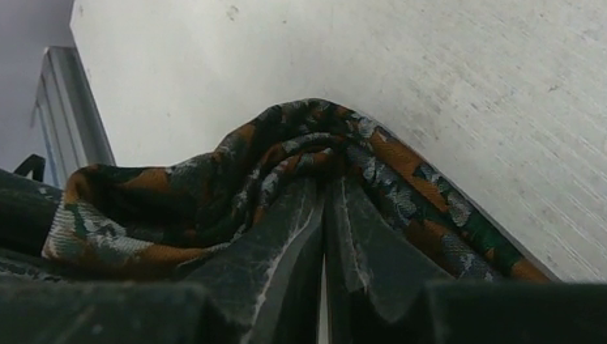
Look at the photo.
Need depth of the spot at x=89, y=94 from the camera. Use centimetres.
45.4 centimetres.
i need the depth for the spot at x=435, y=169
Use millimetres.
132 millimetres.
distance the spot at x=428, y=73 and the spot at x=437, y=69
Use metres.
0.003 metres.
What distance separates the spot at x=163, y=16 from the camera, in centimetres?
29.1 centimetres.
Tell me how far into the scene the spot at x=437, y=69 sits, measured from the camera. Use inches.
5.2 inches.
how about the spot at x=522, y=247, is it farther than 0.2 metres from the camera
No.
